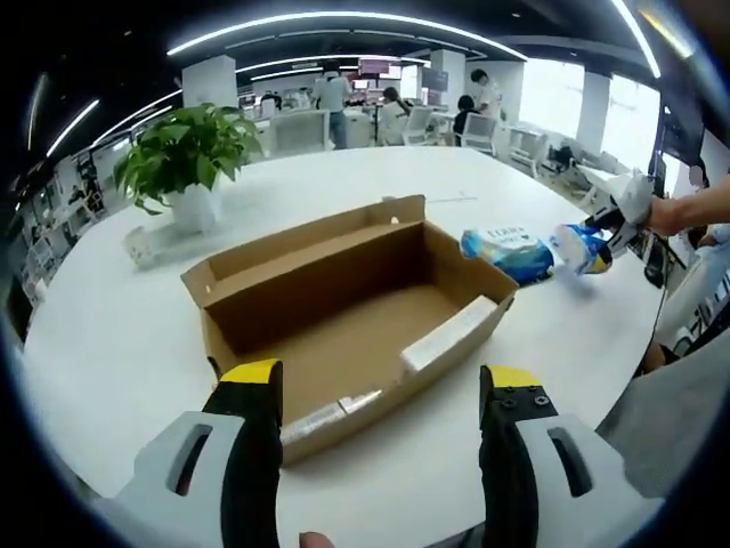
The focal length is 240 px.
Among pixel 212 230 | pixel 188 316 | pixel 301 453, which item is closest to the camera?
pixel 301 453

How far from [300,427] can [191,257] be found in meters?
0.425

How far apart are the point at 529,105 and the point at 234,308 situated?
6.109 meters

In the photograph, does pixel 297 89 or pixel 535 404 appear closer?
pixel 535 404

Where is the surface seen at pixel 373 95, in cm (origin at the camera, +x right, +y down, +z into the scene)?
(-2.7, -244.5, 287.6)

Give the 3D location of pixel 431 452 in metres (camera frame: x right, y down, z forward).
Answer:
(0.054, 0.178, 0.175)

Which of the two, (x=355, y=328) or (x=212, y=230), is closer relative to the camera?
(x=355, y=328)

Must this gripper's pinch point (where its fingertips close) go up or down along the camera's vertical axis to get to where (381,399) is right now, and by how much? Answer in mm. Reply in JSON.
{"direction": "down", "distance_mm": 50}

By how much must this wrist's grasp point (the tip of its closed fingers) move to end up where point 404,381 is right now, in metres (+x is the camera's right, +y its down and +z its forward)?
(0.024, 0.038, 0.043)

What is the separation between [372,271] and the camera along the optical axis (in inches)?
11.83

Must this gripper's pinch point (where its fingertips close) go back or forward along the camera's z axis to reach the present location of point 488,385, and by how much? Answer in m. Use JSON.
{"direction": "back", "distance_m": 0.038}

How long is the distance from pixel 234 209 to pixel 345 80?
2.581 metres

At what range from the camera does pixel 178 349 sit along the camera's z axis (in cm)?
24.0

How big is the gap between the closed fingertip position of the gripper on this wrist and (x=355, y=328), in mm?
168

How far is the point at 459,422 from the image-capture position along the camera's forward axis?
0.196 meters

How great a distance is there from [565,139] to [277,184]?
17.592 feet

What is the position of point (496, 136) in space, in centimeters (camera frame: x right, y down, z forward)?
(167.9, -177.8, 270.5)

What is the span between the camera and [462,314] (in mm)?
228

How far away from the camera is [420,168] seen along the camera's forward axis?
78.1 centimetres

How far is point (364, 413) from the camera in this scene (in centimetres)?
16.4

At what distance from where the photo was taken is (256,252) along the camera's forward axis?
349mm

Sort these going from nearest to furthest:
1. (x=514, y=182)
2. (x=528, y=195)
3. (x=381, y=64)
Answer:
(x=528, y=195) < (x=514, y=182) < (x=381, y=64)

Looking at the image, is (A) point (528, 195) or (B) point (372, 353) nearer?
(B) point (372, 353)

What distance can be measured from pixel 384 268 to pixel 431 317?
0.088 m

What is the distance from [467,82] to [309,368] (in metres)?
6.893

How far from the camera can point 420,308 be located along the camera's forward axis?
312mm

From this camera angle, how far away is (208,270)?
29.0 centimetres
